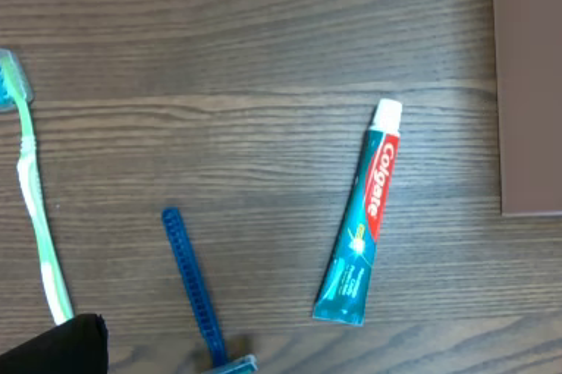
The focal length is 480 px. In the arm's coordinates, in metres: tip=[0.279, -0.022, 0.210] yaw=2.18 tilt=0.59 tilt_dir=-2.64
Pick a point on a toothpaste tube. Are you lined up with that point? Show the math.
Toothpaste tube: at (339, 302)
Spot straight below the gripper: (318, 266)
Gap right in the picture ≈ 0.013 m
Gap up in the picture ≈ -0.021 m
Picture right, in the arm's axes = (cos(yaw), sin(yaw)) = (cos(2.18), sin(2.18)) = (-0.572, 0.820)
Picture up, in the arm's axes = (-sin(yaw), cos(yaw)) = (-0.820, -0.572)
Move = gap right × picture right + gap up × picture up = 0.013 × (-0.572, 0.820) + (-0.021) × (-0.820, -0.572) = (0.010, 0.023) m
Goal = tip + move = (0.279, -0.022) + (0.010, 0.023) = (0.289, 0.001) m
Length of the move = √(0.010² + 0.023²) = 0.025 m
Lined up (within 0.02 m)? 0.025 ≥ 0.02, so no
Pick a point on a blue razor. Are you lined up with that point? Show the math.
Blue razor: at (229, 371)
Spot straight below the gripper: (318, 266)
Gap right in the picture ≈ -0.053 m
Gap up in the picture ≈ -0.062 m
Picture right, in the arm's axes = (cos(yaw), sin(yaw)) = (cos(2.18), sin(2.18)) = (-0.572, 0.820)
Picture up, in the arm's axes = (-sin(yaw), cos(yaw)) = (-0.820, -0.572)
Move = gap right × picture right + gap up × picture up = -0.053 × (-0.572, 0.820) + (-0.062) × (-0.820, -0.572) = (0.081, -0.008) m
Goal = tip + move = (0.279, -0.022) + (0.081, -0.008) = (0.360, -0.030) m
Length of the move = √(0.081² + (-0.008)²) = 0.081 m
Lined up (within 0.02 m)? 0.081 ≥ 0.02, so no
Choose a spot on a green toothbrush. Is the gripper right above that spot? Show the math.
Green toothbrush: at (8, 93)
Spot straight below the gripper: (318, 266)
Gap right in the picture ≈ -0.200 m
Gap up in the picture ≈ 0.109 m
Picture right, in the arm's axes = (cos(yaw), sin(yaw)) = (cos(2.18), sin(2.18)) = (-0.572, 0.820)
Picture up, in the arm's axes = (-sin(yaw), cos(yaw)) = (-0.820, -0.572)
Move = gap right × picture right + gap up × picture up = -0.200 × (-0.572, 0.820) + 0.109 × (-0.820, -0.572) = (0.025, -0.226) m
Goal = tip + move = (0.279, -0.022) + (0.025, -0.226) = (0.304, -0.248) m
Length of the move = √(0.025² + (-0.226)²) = 0.227 m
Lined up (within 0.02 m)? 0.227 ≥ 0.02, so no
